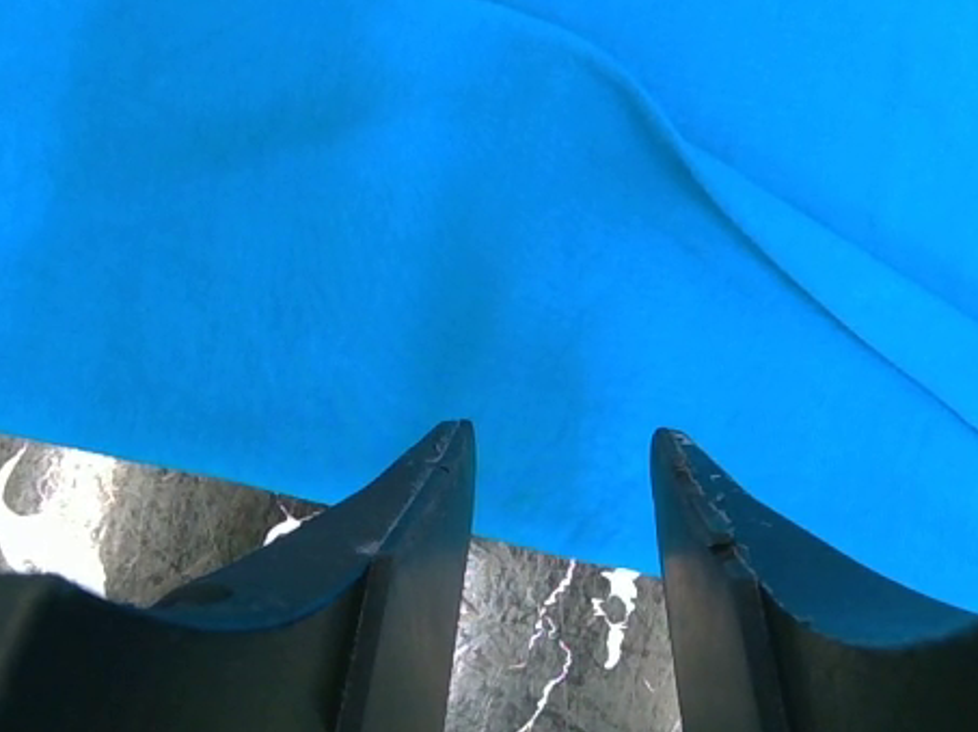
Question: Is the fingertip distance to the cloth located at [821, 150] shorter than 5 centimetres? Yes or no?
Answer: No.

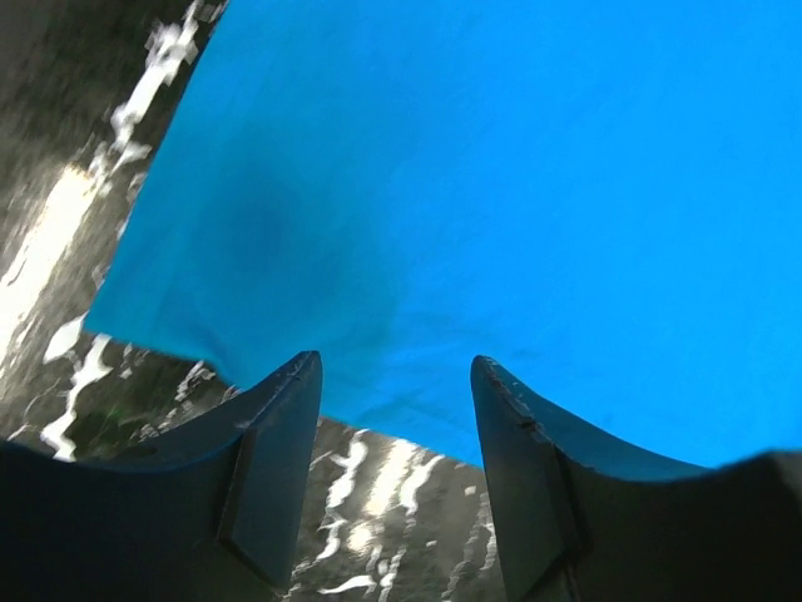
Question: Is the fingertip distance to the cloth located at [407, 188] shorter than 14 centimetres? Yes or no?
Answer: Yes.

